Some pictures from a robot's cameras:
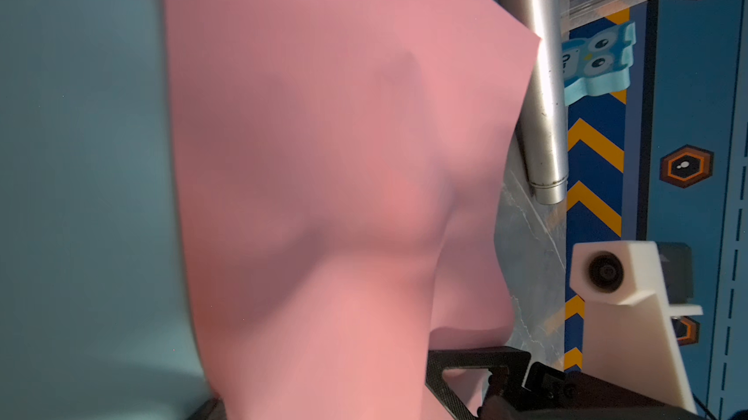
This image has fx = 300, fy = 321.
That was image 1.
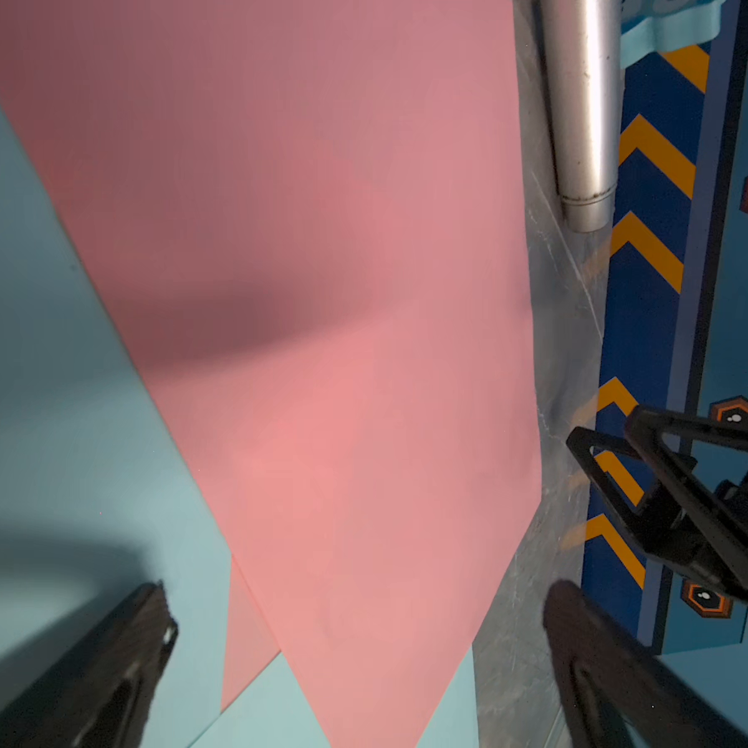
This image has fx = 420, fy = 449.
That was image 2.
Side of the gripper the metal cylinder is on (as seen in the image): right
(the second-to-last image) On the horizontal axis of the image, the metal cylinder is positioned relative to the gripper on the right.
